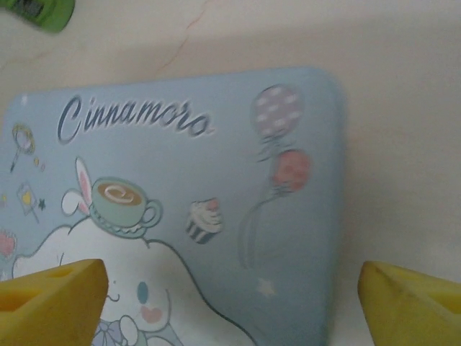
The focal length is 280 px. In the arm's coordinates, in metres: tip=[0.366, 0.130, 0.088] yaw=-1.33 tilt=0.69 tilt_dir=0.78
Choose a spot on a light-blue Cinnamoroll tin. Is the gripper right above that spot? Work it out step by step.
Light-blue Cinnamoroll tin: pixel (216, 180)
Spot straight below the gripper: (233, 274)
Error right in the image ≈ -0.006 m
Error up in the image ≈ 0.031 m
Image right, in the arm's axes = (cos(yaw), sin(yaw)) = (cos(-1.33), sin(-1.33)) = (0.238, -0.971)
Image up, in the arm's axes = (-sin(yaw), cos(yaw)) = (0.971, 0.238)
Move = error right × image right + error up × image up = -0.006 × (0.238, -0.971) + 0.031 × (0.971, 0.238) = (0.029, 0.013) m
Goal = tip + move = (0.366, 0.130) + (0.029, 0.013) = (0.395, 0.143) m
Length of the move = √(0.029² + 0.013²) = 0.032 m
Lined up (within 0.02 m)? 0.032 ≥ 0.02, so no
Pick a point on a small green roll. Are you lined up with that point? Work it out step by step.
Small green roll: pixel (43, 14)
Spot straight below the gripper: (233, 274)
Error right in the image ≈ -0.195 m
Error up in the image ≈ 0.182 m
Image right, in the arm's axes = (cos(yaw), sin(yaw)) = (cos(-1.33), sin(-1.33)) = (0.238, -0.971)
Image up, in the arm's axes = (-sin(yaw), cos(yaw)) = (0.971, 0.238)
Move = error right × image right + error up × image up = -0.195 × (0.238, -0.971) + 0.182 × (0.971, 0.238) = (0.130, 0.233) m
Goal = tip + move = (0.366, 0.130) + (0.130, 0.233) = (0.496, 0.363) m
Length of the move = √(0.130² + 0.233²) = 0.267 m
Lined up (within 0.02 m)? 0.267 ≥ 0.02, so no
